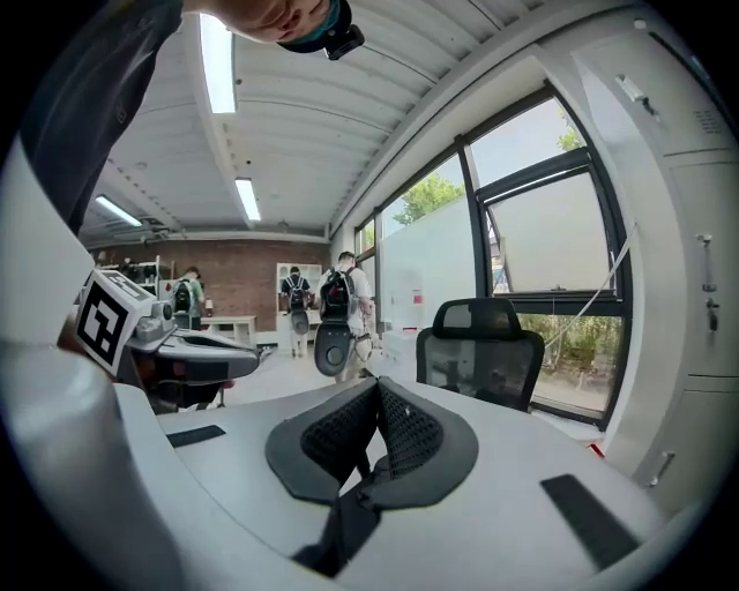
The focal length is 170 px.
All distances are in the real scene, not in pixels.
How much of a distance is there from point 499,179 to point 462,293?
3.029 feet

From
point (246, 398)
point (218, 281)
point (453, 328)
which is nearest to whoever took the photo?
point (453, 328)

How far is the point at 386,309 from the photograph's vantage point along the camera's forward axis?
98.89 inches

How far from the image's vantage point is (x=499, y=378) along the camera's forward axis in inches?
20.40

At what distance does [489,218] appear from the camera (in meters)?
1.132

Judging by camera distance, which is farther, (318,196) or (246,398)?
(318,196)

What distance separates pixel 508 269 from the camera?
109.1 cm

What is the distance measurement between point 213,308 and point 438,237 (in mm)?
4659

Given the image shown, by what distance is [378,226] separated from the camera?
104.83 inches

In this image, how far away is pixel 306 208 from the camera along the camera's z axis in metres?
3.133

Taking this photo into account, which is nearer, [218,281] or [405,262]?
[405,262]

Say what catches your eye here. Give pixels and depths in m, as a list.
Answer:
- chair (480,346): 0.602 m

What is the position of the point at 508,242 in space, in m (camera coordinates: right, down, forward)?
(0.977, -0.375, 1.069)

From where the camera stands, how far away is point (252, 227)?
11.022ft

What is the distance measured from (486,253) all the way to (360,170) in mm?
2042

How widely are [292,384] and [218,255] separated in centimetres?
350.4

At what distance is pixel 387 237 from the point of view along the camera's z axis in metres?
2.493

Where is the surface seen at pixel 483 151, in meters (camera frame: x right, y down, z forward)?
(0.898, -1.185, 1.068)
